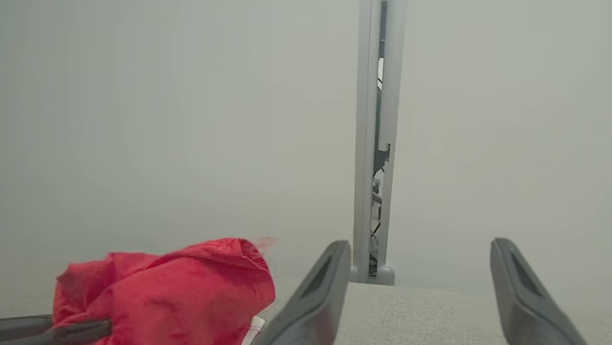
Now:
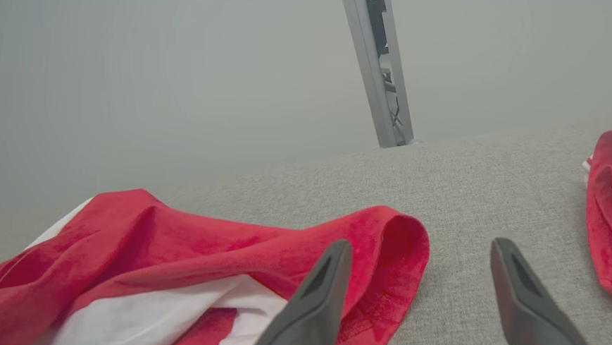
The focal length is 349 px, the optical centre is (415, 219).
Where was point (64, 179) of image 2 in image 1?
[32, 214]
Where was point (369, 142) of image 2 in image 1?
hidden
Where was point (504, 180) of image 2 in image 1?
out of view
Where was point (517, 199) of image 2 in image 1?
out of view
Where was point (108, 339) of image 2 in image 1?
out of view
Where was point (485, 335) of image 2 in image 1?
out of view
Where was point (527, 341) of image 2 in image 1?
on the gripper
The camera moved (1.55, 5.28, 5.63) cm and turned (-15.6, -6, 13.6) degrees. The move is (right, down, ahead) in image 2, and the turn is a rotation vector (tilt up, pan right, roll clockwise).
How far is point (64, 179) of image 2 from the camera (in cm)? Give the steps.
Same point in image 1: (32, 214)
Lens distortion: too large to triangulate
Depth by eye ≈ 68.5 cm
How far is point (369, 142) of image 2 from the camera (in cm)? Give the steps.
Same point in image 1: hidden, so can't triangulate
Depth by eye ≈ 68.1 cm
